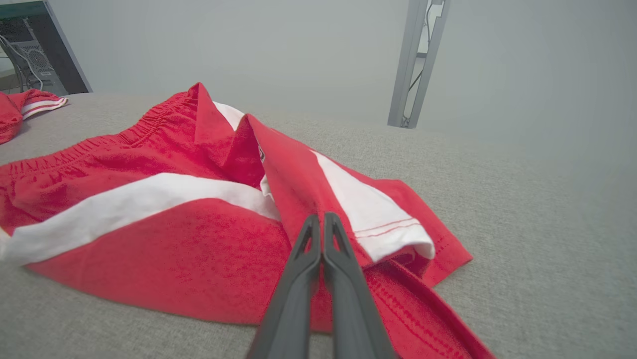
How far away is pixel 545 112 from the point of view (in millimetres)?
485

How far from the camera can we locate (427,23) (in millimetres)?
465

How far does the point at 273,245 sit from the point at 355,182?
0.054m

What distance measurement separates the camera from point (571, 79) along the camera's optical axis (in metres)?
0.438

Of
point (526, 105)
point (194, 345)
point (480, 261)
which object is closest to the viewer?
point (194, 345)

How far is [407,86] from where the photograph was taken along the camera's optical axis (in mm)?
543

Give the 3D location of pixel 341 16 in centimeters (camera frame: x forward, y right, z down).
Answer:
(48.8, 4.6, -36.9)

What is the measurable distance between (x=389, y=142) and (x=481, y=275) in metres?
0.171

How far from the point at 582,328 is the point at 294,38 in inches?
24.43

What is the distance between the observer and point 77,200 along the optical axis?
0.139m

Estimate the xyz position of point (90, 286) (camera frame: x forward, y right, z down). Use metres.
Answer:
(0.123, -0.118, 0.045)

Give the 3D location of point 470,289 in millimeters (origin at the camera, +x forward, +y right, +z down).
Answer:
(129, 81, 49)

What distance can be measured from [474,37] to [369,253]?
1.831 ft

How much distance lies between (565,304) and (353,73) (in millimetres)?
546

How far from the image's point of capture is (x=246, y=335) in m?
0.114

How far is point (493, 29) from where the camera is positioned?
436 mm

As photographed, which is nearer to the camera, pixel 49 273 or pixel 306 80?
pixel 49 273

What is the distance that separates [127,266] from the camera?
121 millimetres

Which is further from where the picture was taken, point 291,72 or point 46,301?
point 291,72

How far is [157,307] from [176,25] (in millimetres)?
714

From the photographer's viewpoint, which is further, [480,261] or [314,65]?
[314,65]

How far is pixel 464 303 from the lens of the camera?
0.124 meters

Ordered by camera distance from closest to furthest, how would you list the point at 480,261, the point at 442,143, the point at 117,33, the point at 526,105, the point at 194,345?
the point at 194,345, the point at 480,261, the point at 442,143, the point at 526,105, the point at 117,33
